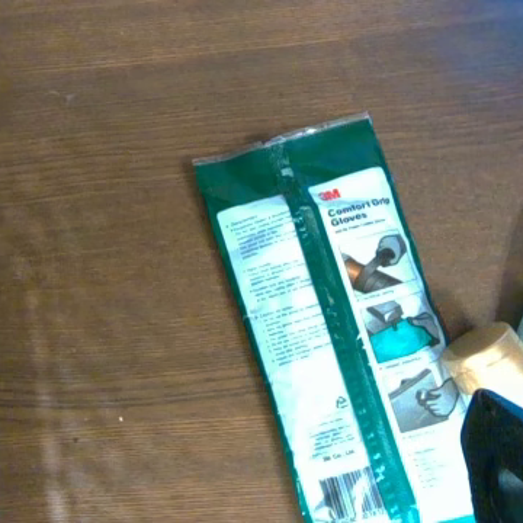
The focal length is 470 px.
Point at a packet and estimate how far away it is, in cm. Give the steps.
Pixel: (346, 333)
Edges: (259, 364), (434, 309)
Span in pixels = sqrt((434 - 259)**2 + (364 - 309)**2) = 183 px
Physical span ~ 12.8 cm
Depth = focal length * physical span / span in pixels = 470 * 12.8 / 183 = 32.9 cm
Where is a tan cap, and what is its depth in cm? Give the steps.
Pixel: (487, 358)
Edges: (454, 381), (517, 339)
Span in pixels = sqrt((517 - 454)**2 + (381 - 339)**2) = 76 px
Physical span ~ 4.6 cm
Depth = focal length * physical span / span in pixels = 470 * 4.6 / 76 = 28.4 cm
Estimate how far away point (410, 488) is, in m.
0.312
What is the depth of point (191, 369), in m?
0.348
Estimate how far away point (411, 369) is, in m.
0.322
